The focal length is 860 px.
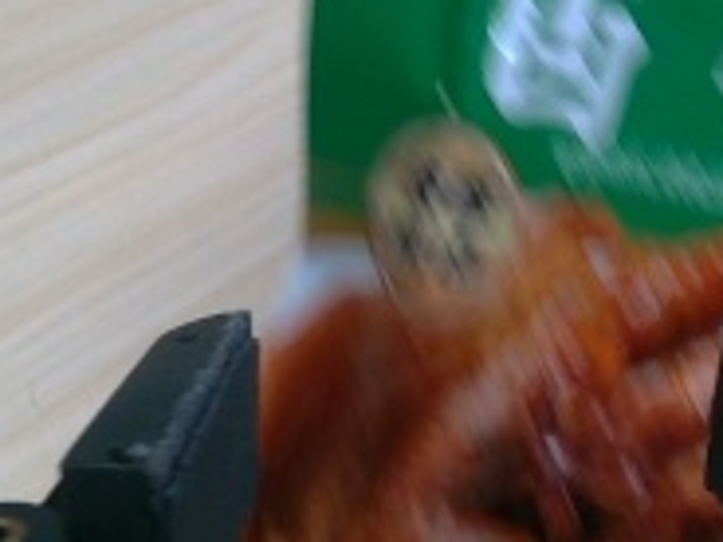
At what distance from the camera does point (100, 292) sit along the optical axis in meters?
0.237

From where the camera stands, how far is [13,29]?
0.317 metres

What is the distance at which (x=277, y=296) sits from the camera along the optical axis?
23.6 cm

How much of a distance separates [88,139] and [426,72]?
165mm

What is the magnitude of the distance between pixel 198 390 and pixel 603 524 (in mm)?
79

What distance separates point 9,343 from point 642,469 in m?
0.164

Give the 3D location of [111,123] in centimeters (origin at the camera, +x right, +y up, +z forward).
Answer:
(-8.0, 4.7, 28.4)

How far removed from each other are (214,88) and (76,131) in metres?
0.048

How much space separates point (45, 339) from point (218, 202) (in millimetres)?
65

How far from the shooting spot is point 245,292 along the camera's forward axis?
23.8cm

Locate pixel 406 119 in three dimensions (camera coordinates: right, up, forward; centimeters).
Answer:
(0.8, 2.6, 14.7)

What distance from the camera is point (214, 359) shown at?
88 millimetres

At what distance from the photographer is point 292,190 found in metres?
0.265

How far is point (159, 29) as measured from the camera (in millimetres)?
320

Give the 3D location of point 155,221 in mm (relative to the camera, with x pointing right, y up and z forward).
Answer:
(-60, 14, 255)

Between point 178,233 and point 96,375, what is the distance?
52mm

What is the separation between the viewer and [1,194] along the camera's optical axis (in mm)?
261

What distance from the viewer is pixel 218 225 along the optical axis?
255 millimetres
